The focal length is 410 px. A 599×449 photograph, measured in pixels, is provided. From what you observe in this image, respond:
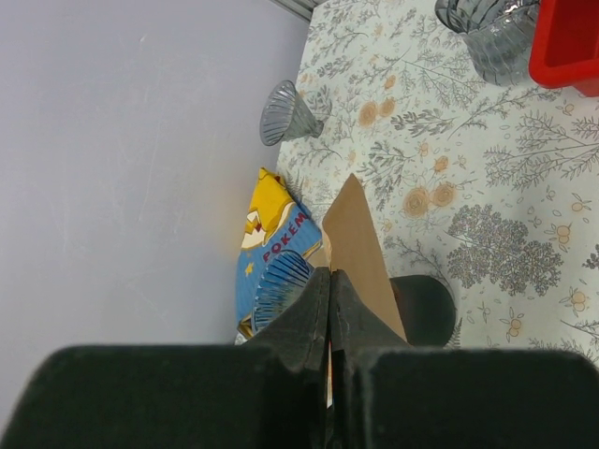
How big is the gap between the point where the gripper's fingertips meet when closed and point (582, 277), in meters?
0.289

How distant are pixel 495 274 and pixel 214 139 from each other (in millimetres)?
575

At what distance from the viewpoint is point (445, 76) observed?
49.2cm

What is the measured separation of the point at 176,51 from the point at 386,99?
39.4cm

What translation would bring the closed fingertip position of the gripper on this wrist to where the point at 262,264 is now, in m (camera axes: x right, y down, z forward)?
(-0.072, 0.047, 0.539)

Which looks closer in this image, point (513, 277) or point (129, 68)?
point (513, 277)

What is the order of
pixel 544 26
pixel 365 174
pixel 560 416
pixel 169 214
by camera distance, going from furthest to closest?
pixel 169 214 → pixel 365 174 → pixel 544 26 → pixel 560 416

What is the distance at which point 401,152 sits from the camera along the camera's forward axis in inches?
20.83

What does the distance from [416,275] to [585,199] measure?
7.27 inches

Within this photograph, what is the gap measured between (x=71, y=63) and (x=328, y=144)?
1.369 ft

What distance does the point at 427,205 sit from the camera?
18.81 inches

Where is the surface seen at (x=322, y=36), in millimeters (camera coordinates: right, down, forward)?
(44, -351, 757)

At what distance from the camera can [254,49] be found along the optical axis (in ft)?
2.643

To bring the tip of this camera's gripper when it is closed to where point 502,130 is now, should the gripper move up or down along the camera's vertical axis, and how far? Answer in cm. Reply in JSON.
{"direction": "up", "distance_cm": 12.0}

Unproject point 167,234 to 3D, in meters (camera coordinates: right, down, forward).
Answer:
(-0.241, 0.018, 0.764)

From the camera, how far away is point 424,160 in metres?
0.493

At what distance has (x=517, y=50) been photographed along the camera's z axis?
1.187 feet

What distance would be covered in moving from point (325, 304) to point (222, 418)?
0.250 ft

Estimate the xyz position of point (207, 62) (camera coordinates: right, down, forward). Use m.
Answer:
(-0.168, -0.299, 0.762)

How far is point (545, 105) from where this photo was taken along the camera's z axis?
1.242 feet

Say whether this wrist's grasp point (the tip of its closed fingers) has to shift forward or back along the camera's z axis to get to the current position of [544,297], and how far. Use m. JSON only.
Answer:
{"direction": "forward", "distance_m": 0.197}

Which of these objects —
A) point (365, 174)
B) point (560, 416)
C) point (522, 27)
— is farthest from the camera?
point (365, 174)

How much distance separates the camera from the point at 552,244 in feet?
1.144

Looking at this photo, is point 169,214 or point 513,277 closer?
point 513,277

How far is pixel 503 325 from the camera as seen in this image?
0.372 meters

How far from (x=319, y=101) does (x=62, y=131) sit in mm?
416

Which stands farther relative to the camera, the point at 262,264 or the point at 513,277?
the point at 262,264
